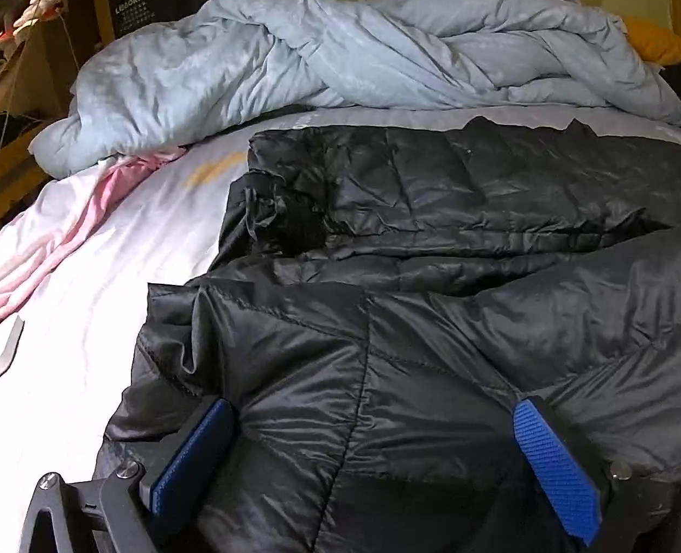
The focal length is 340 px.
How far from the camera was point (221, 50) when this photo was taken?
0.510 metres

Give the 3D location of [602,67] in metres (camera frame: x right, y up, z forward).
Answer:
(0.520, 0.456, 0.424)

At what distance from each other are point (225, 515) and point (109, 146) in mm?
625

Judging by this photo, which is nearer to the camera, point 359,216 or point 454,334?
point 454,334

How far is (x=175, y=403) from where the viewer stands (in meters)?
0.108

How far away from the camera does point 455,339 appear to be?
0.109 meters

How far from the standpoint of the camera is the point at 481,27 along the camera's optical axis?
0.482 meters

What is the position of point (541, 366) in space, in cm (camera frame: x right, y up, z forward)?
(6.9, -3.0, 9.7)

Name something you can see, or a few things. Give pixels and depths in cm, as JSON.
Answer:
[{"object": "light blue duvet", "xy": [372, 59], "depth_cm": 48.9}, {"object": "black puffer jacket", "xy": [481, 321], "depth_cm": 11.1}]

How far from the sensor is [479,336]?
0.108 m

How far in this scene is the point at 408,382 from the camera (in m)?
0.101

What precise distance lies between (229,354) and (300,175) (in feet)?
0.410

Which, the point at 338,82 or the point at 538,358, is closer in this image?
the point at 538,358

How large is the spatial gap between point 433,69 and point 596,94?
1.320ft

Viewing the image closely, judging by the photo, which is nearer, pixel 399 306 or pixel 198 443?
pixel 198 443

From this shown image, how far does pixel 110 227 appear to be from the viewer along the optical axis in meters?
0.378

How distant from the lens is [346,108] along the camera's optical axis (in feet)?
2.025

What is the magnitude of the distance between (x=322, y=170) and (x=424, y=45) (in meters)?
0.437
